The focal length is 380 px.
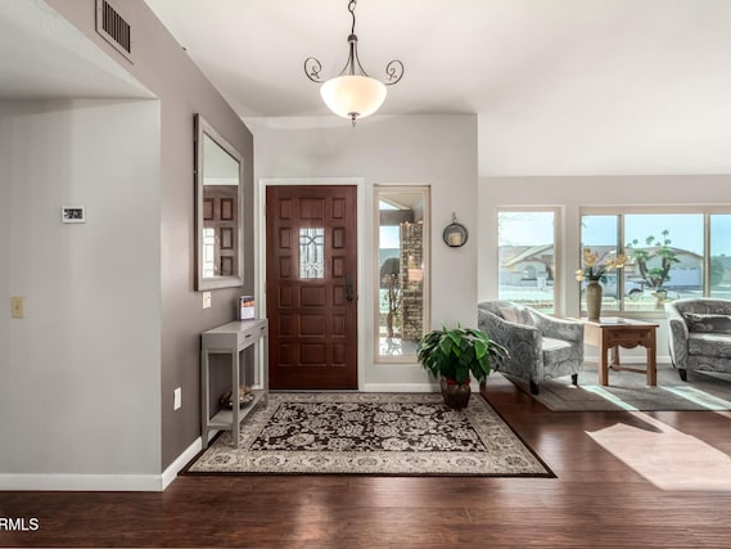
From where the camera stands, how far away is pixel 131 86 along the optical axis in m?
2.00

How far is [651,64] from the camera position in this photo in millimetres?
2809

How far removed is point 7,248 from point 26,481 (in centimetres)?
130

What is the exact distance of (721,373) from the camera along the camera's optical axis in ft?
14.6

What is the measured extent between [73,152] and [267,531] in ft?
7.38

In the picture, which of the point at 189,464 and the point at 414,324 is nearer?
the point at 189,464

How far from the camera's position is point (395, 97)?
3.42 meters

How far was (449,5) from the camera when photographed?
221 cm

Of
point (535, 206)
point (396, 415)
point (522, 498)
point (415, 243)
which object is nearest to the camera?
point (522, 498)

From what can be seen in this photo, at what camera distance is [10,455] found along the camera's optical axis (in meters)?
2.11

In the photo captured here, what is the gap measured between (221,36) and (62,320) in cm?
201

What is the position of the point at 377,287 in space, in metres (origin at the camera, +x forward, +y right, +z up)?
(3.93, 0.12, -0.13)

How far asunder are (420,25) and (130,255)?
2213 mm

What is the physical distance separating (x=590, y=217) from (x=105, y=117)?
5.61 meters

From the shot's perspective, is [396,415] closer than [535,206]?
Yes

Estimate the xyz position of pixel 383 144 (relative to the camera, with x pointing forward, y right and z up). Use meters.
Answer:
(3.86, 0.18, 1.30)

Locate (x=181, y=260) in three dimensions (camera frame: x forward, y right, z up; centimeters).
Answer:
(238, -115, 9)

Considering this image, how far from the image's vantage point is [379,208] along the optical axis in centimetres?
394

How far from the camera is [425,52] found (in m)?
2.69

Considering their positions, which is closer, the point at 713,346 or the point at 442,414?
the point at 442,414

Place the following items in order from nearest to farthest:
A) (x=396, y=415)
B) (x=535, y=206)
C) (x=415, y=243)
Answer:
(x=396, y=415)
(x=415, y=243)
(x=535, y=206)

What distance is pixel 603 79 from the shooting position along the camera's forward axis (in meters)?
3.03

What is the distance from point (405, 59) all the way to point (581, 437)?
10.0 feet
